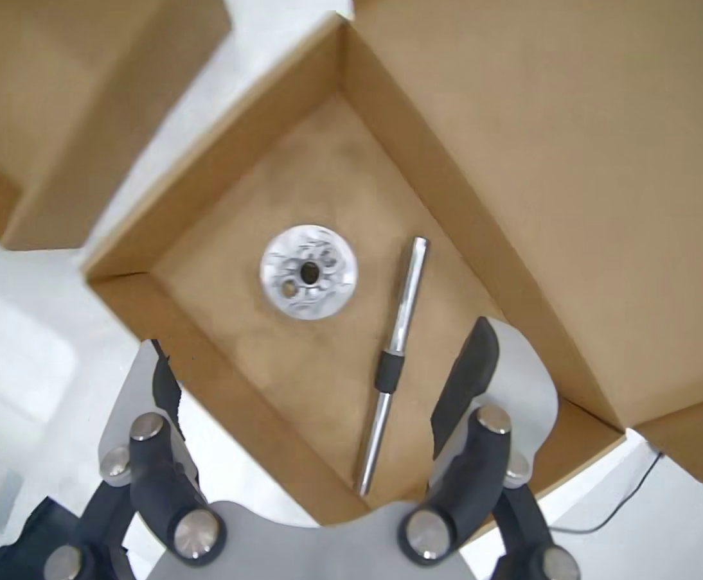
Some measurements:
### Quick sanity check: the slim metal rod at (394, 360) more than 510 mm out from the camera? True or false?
false

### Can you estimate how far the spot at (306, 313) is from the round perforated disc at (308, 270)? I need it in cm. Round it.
approx. 3 cm

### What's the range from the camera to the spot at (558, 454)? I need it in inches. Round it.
approx. 9 in

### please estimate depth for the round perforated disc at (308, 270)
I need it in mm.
approx. 187 mm

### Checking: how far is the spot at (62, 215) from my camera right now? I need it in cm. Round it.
approx. 19 cm

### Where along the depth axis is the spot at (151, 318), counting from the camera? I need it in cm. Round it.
approx. 21 cm

